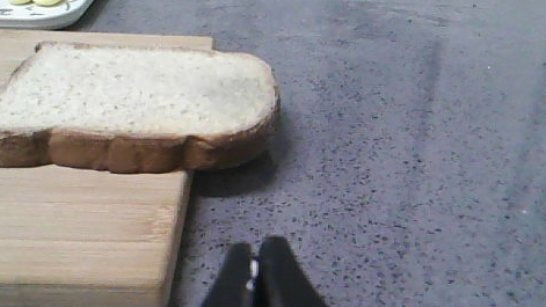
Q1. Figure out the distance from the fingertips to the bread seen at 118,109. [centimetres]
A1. 17.1cm

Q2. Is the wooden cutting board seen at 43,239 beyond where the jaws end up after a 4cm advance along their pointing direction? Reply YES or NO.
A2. YES

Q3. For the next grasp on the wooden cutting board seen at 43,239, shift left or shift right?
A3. Left

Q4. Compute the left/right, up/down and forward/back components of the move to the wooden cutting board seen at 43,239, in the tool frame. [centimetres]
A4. Left 8.1cm, then down 4.2cm, then forward 8.5cm

